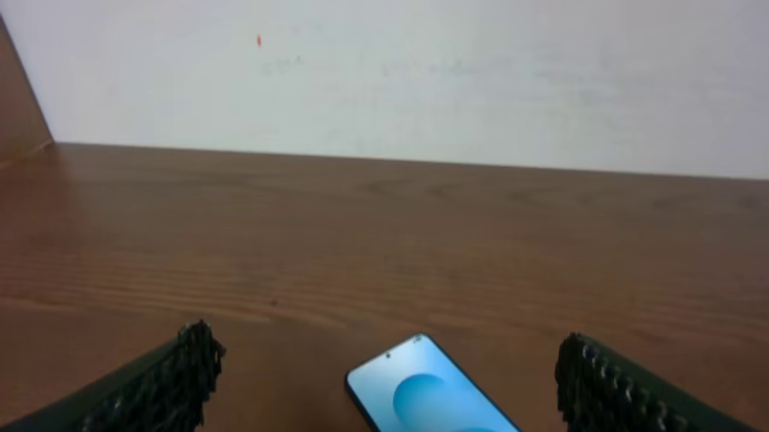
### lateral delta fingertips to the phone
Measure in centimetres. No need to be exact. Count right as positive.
2

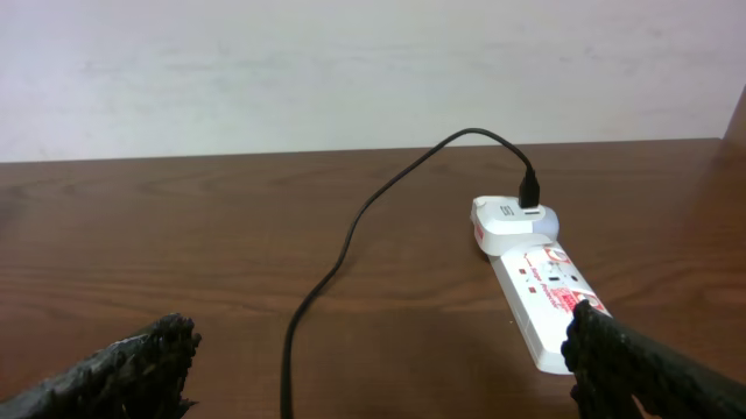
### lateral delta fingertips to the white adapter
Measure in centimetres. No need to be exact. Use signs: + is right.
14

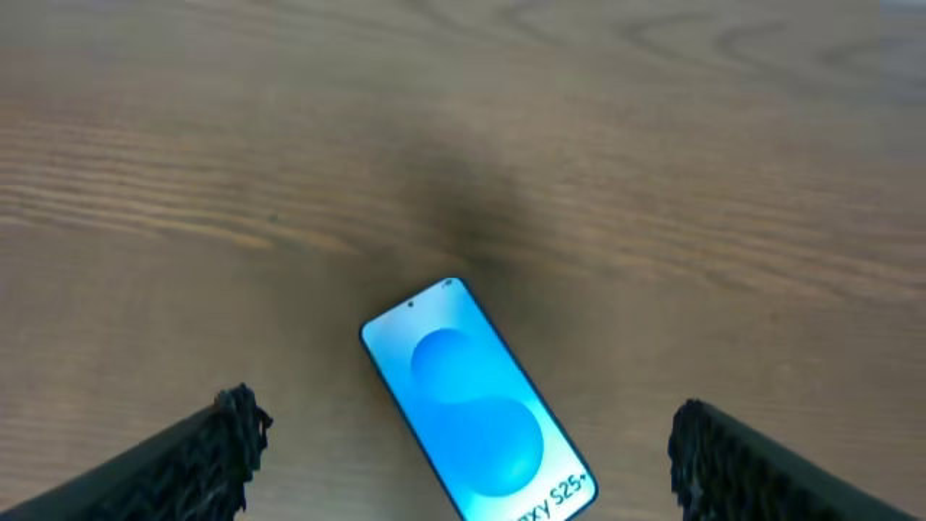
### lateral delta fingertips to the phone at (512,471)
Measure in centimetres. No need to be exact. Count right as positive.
3

